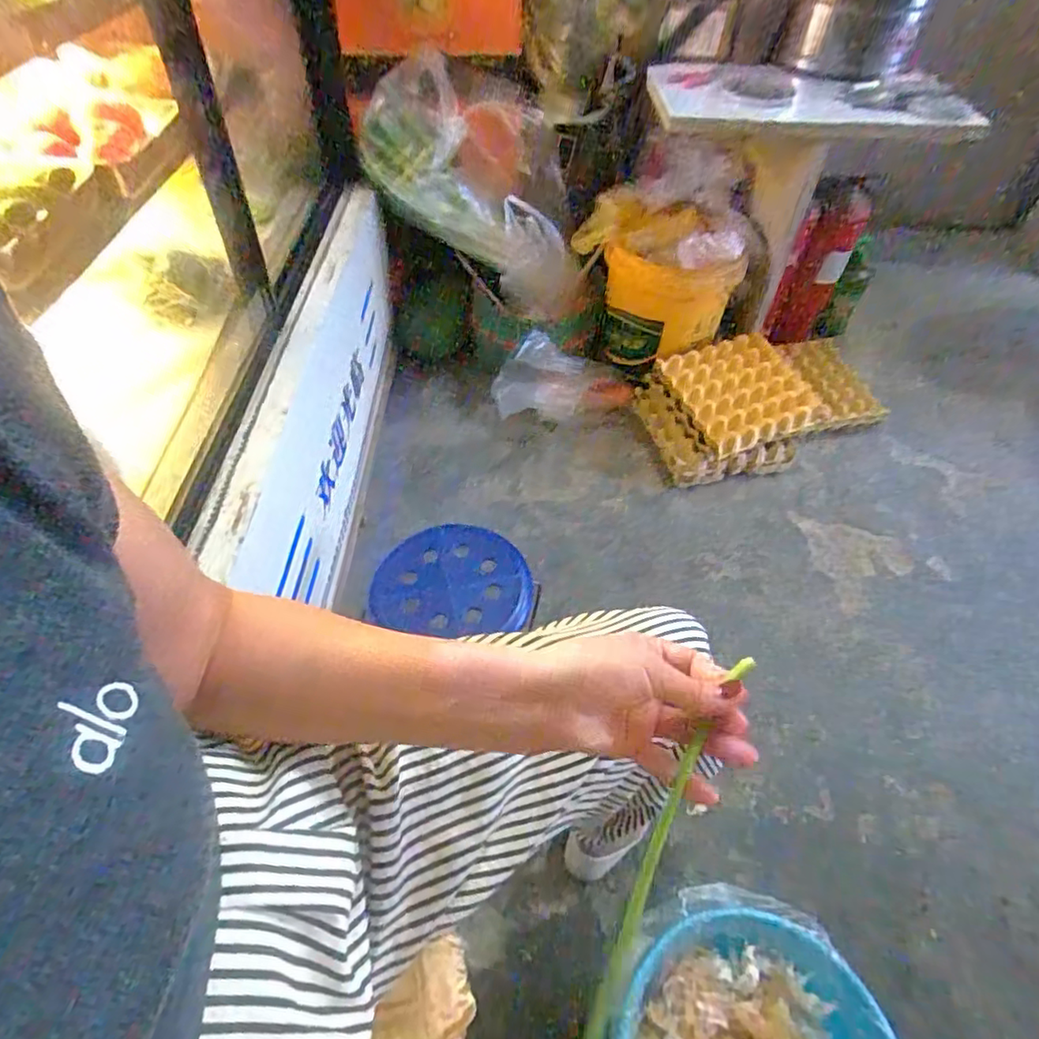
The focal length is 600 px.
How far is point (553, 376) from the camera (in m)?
1.463
